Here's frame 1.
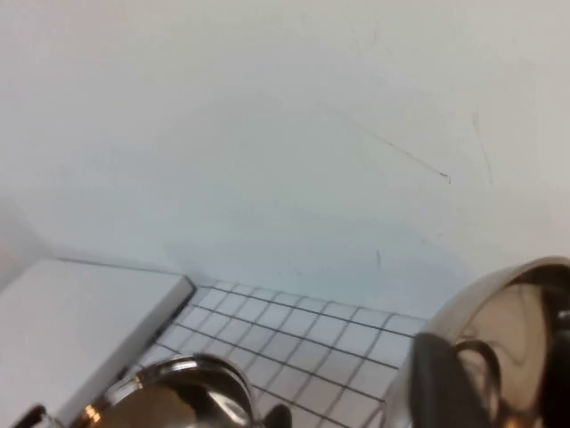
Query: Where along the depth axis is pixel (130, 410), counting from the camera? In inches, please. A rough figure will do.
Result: 20 inches
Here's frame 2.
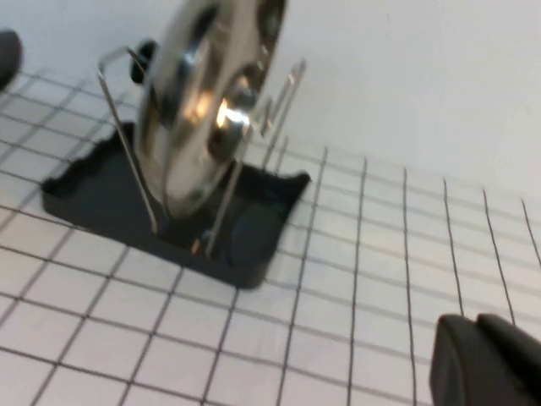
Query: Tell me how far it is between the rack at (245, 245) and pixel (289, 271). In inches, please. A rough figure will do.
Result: 2 inches
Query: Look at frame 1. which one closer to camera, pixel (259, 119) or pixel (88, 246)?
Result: pixel (259, 119)
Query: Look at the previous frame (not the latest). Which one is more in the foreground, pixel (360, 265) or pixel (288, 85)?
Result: pixel (288, 85)
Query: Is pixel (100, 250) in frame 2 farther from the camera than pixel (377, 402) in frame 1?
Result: no
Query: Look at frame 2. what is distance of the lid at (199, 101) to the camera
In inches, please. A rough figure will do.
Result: 17 inches
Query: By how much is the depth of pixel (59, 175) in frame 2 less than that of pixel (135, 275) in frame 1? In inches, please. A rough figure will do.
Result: 23 inches
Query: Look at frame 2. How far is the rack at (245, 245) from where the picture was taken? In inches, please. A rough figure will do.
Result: 18 inches
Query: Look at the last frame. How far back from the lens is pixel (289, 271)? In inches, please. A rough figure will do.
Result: 17 inches
